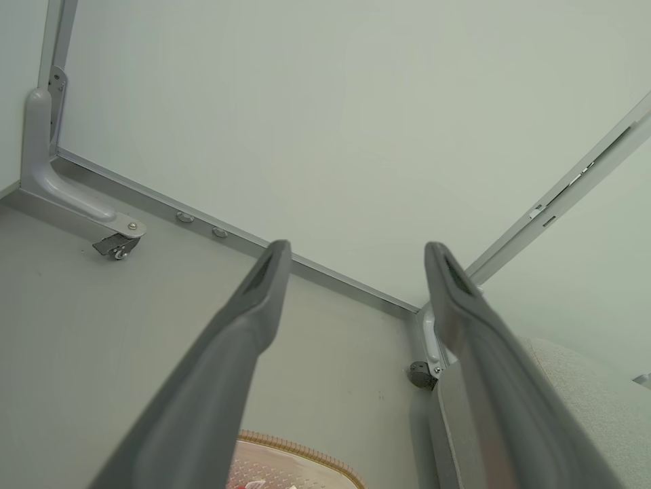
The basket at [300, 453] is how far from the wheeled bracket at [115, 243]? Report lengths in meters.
0.451 meters

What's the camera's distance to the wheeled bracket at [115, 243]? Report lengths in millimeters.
586 millimeters

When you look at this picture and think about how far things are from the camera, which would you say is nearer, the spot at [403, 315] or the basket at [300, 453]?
the basket at [300, 453]

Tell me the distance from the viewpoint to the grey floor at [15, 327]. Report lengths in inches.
18.3 inches

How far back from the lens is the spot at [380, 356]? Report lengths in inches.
31.1 inches

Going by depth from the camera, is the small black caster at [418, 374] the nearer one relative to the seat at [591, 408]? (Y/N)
N

